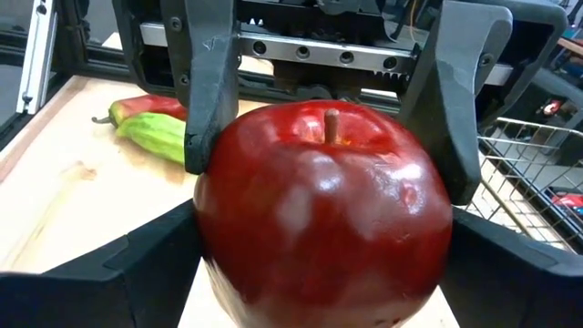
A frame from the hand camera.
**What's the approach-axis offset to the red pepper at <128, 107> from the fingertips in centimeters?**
26.9

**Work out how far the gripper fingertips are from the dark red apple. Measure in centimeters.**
4.6

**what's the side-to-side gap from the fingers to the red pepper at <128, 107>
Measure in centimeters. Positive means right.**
-21.1

